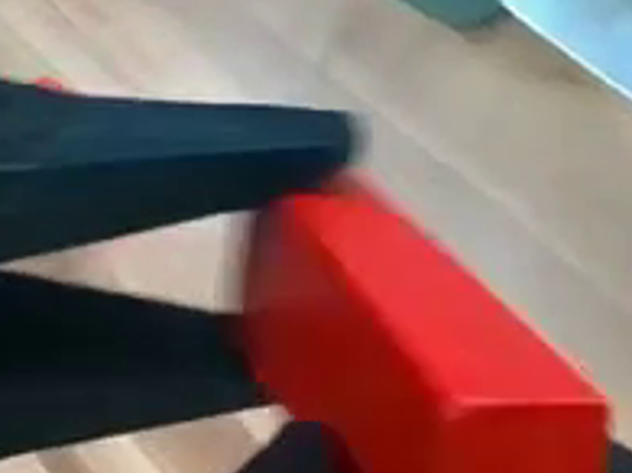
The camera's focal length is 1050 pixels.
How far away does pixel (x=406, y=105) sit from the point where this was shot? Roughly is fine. 18 inches
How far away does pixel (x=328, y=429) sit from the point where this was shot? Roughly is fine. 4 inches
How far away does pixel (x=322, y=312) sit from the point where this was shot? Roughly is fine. 4 inches
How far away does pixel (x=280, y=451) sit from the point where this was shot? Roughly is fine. 4 inches
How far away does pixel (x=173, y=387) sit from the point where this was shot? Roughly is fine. 6 inches
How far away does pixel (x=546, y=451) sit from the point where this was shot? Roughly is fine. 3 inches
